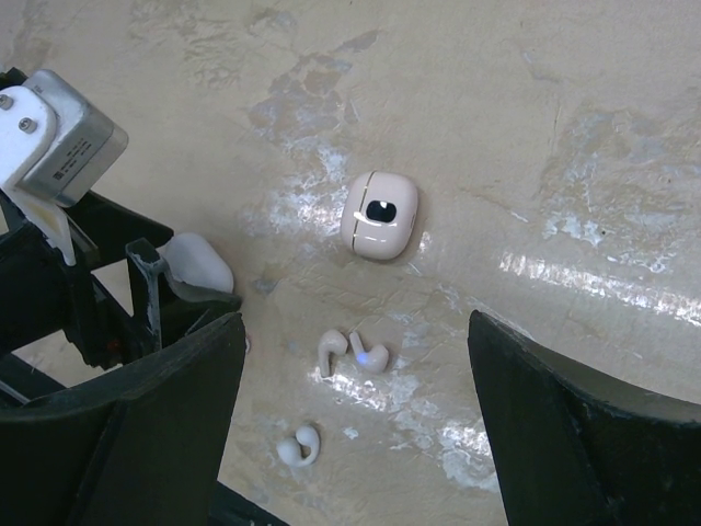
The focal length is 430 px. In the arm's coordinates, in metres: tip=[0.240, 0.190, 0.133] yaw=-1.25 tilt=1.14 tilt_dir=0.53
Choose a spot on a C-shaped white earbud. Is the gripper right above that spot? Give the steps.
C-shaped white earbud: pixel (308, 437)
Going straight down, the gripper lands at: (438, 339)
Gap right in the image ≈ -0.084 m
Gap up in the image ≈ -0.059 m
Image right, in the arm's axes = (cos(yaw), sin(yaw)) = (cos(-1.25), sin(-1.25)) = (0.315, -0.949)
Image up, in the arm's axes = (-sin(yaw), cos(yaw)) = (0.949, 0.315)
Move = gap right × image right + gap up × image up = -0.084 × (0.315, -0.949) + (-0.059) × (0.949, 0.315) = (-0.082, 0.061) m
Target = tip + move = (0.240, 0.190) + (-0.082, 0.061) = (0.158, 0.251) m
Distance to move = √((-0.082)² + 0.061²) = 0.102 m
Lined up (within 0.02 m)? 0.102 ≥ 0.02, so no
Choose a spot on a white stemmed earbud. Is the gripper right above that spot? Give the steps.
White stemmed earbud: pixel (374, 361)
Going straight down, the gripper lands at: (438, 339)
Gap right in the image ≈ -0.037 m
Gap up in the image ≈ -0.012 m
Image right, in the arm's axes = (cos(yaw), sin(yaw)) = (cos(-1.25), sin(-1.25)) = (0.315, -0.949)
Image up, in the arm's axes = (-sin(yaw), cos(yaw)) = (0.949, 0.315)
Move = gap right × image right + gap up × image up = -0.037 × (0.315, -0.949) + (-0.012) × (0.949, 0.315) = (-0.023, 0.031) m
Target = tip + move = (0.240, 0.190) + (-0.023, 0.031) = (0.217, 0.221) m
Distance to move = √((-0.023)² + 0.031²) = 0.039 m
Lined up (within 0.02 m)? 0.039 ≥ 0.02, so no
